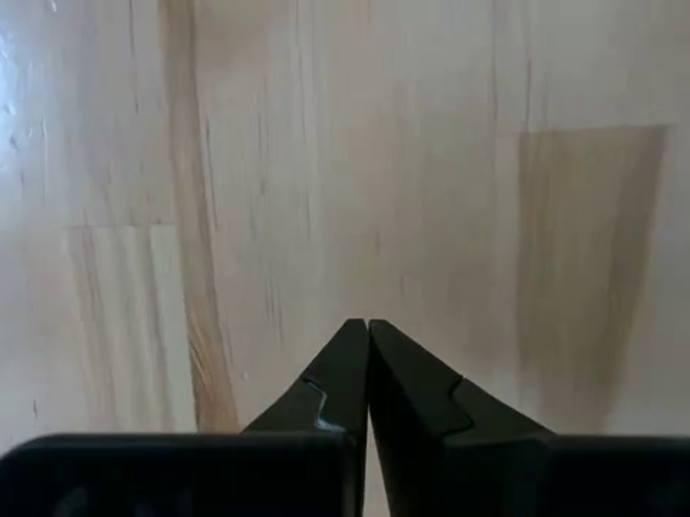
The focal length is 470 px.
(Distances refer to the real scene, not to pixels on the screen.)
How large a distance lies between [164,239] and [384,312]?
69mm

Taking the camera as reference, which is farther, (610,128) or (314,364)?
(610,128)

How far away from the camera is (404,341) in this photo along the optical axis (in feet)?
0.300

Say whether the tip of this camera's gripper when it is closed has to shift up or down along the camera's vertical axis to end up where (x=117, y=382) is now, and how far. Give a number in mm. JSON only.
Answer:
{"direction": "down", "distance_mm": 21}

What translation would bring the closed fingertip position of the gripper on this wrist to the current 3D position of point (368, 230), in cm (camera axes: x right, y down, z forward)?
(-0.1, -2.8, 1.4)

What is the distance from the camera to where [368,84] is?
118 millimetres

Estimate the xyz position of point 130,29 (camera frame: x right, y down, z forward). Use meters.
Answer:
(-0.061, -0.065, 0.131)

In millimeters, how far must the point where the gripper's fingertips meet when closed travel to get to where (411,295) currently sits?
20

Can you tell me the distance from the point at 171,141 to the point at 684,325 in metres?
0.141

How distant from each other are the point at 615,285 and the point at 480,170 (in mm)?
42

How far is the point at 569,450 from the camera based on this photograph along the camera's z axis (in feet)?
0.116

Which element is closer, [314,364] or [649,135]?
[314,364]

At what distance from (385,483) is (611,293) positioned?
0.232 ft

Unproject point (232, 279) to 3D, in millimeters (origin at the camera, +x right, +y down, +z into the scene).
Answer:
(-33, 6, 135)

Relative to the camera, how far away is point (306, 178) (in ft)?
0.412

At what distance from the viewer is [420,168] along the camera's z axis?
0.118 meters

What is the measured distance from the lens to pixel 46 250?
0.487ft

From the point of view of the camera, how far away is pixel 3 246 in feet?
0.499

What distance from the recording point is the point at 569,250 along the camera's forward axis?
113mm

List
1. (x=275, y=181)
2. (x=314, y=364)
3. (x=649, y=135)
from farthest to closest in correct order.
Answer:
(x=275, y=181) → (x=649, y=135) → (x=314, y=364)

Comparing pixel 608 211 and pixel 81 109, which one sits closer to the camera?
pixel 608 211

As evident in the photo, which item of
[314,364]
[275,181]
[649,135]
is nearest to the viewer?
[314,364]

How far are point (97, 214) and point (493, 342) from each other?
123mm

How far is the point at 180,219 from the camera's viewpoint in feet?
0.446

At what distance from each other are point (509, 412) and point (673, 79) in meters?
0.087

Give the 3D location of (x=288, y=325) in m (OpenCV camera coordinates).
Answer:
(-0.016, 0.019, 0.133)

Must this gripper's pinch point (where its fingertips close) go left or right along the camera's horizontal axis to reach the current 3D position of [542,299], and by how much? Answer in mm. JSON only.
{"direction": "right", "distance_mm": 42}
